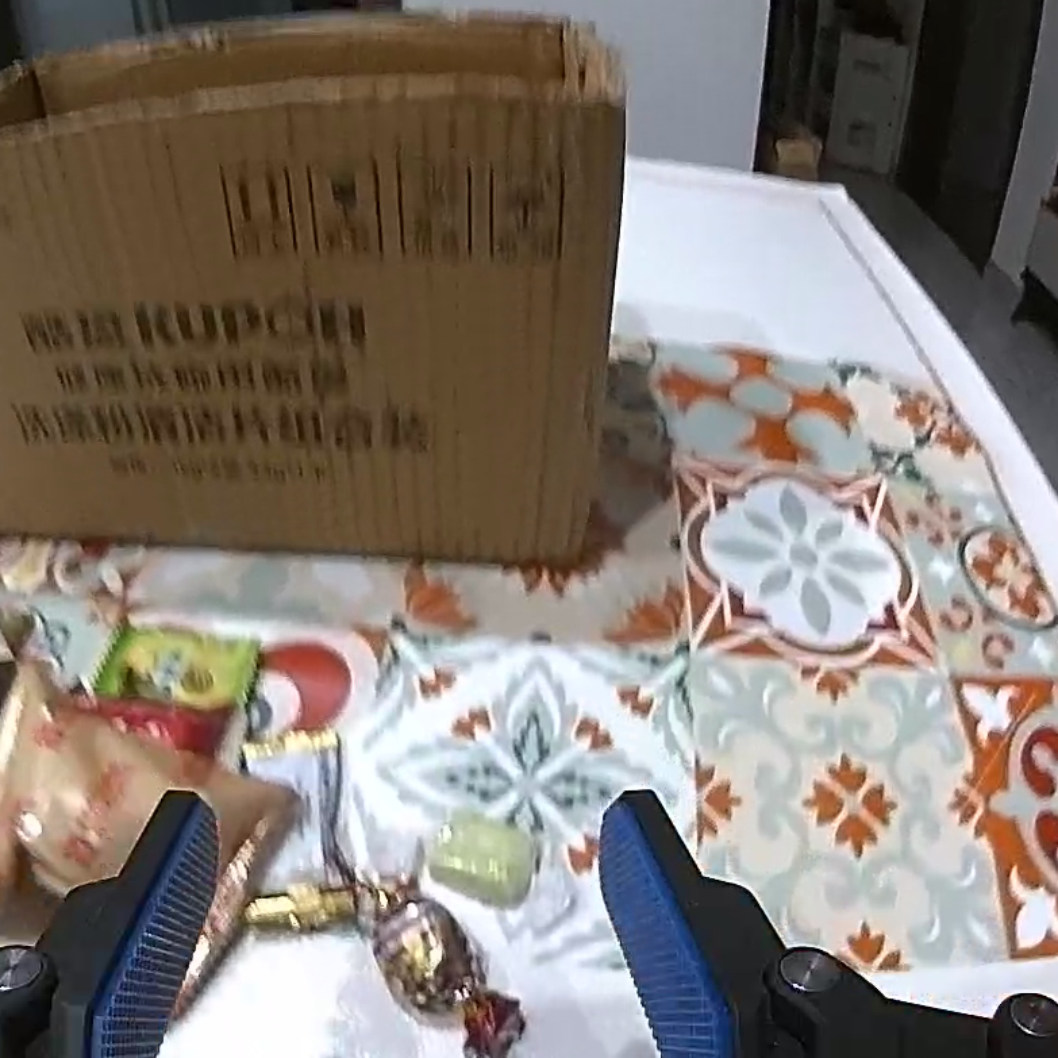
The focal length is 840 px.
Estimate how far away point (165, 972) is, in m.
0.094
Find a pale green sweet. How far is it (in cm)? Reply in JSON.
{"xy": [481, 857], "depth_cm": 19.2}
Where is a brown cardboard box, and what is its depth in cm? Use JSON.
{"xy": [287, 284], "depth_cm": 20.3}
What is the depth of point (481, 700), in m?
0.237
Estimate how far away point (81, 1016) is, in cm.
7.4
